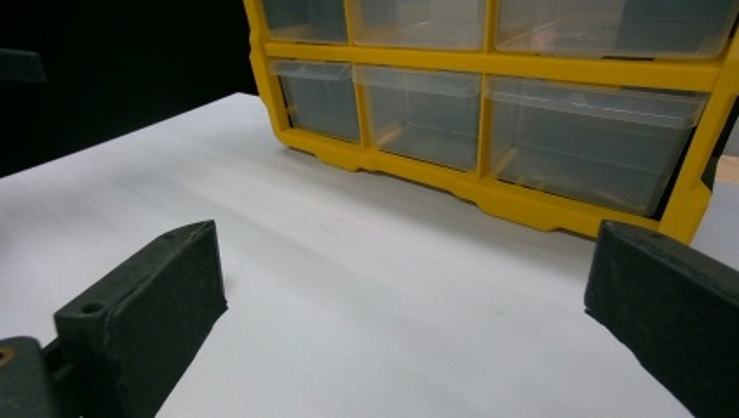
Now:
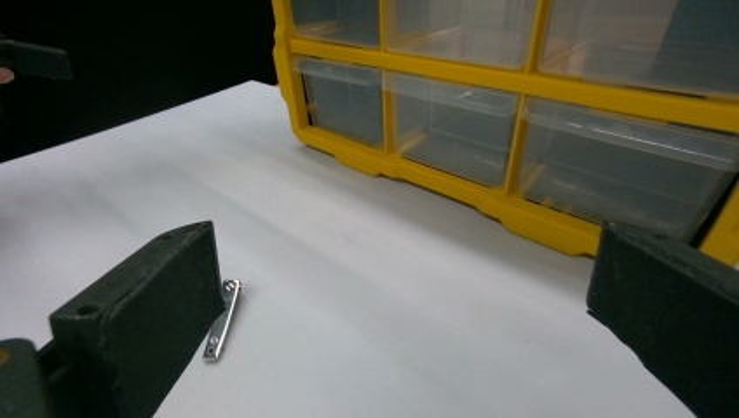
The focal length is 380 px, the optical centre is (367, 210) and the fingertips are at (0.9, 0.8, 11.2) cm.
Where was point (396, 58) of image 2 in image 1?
[364, 51]
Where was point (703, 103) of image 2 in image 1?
[651, 64]
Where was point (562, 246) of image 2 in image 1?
[536, 223]
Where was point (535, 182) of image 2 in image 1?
[509, 163]
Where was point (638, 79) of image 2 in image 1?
[592, 48]
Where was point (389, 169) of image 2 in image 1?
[367, 163]
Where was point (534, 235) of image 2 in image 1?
[509, 215]
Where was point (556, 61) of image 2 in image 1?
[516, 41]
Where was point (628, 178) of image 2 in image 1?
[593, 149]
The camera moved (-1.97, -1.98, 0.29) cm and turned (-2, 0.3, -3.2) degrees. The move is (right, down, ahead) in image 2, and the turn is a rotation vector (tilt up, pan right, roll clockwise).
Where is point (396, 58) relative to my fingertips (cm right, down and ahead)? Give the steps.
In image 1: (364, 51)
Lens distortion: small
With the camera's turn undone = (364, 51) rotated by (2, -0.3, 3.2) degrees = (371, 35)
Parallax in x = 371 - 396 = -25 px
Pixels from centre = 371 - 367 = 4 px
Depth = (focal length * move right - pixels from centre * move ahead) / parallax = (380 * (-1.97) - 4 * 0.29) / (-25) = (-748.6 - 1.16) / (-25) = -749.76 / (-25) = 30.0 cm
Right of the camera = (x - centre x) * depth / focal length = (396 - 367) * 30.0 / 380 = 2.3 cm
Down from the camera = (y - centre y) * depth / focal length = (58 - 210) * 30.0 / 380 = -12.0 cm
Offset = (right, down, depth) - fingertips = (2.3, -12.0, 30.0) - (0.9, 0.8, 11.2) = (1.4, -12.8, 18.8) cm
Between the fingers? no
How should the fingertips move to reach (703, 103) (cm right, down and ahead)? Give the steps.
In image 1: (651, 64)
Lens distortion: small
With the camera's turn undone = (651, 64) rotated by (2, -0.3, 3.2) degrees = (660, 65)
Parallax in x = 660 - 703 = -43 px
Pixels from centre = 660 - 367 = 293 px
Depth = (focal length * move right - pixels from centre * move ahead) / parallax = (380 * (-1.97) - 293 * 0.29) / (-43) = (-748.6 - 84.97) / (-43) = -833.57 / (-43) = 19.4 cm
Right of the camera ≈ 17.3 cm
Down from the camera ≈ -5.5 cm
Offset = (right, down, depth) - fingertips = (17.3, -5.5, 19.4) - (0.9, 0.8, 11.2) = (16.4, -6.3, 8.2) cm
Between the fingers? no
